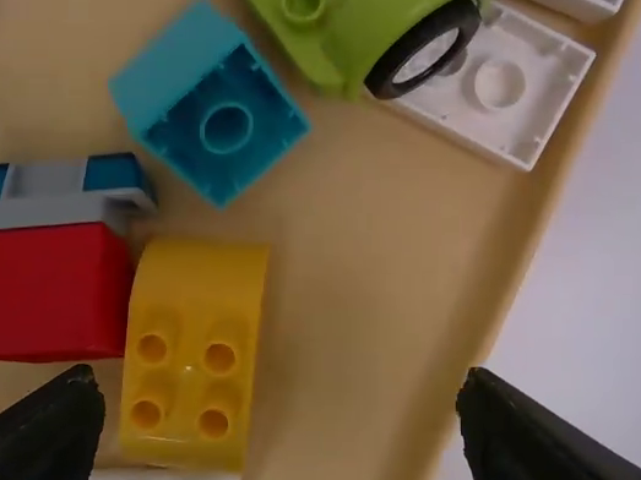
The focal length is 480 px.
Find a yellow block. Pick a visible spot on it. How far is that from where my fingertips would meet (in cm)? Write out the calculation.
Where the fingertips would meet: at (277, 393), depth ≈ 9.5 cm
Yellow block: at (194, 376), depth ≈ 11.5 cm
Forward = object depth - fingertip depth = 11.5 - 9.5 = 2.0 cm
Right of the fingertips ≈ -2.0 cm
Down from the fingertips ≈ 0.3 cm
Distance = √(forward² + right² + down²) = √(2.0² + (-2.0)² + 0.3²) = 2.8 cm
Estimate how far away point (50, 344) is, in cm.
10.7
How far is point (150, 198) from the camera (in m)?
0.123
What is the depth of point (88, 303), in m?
0.109
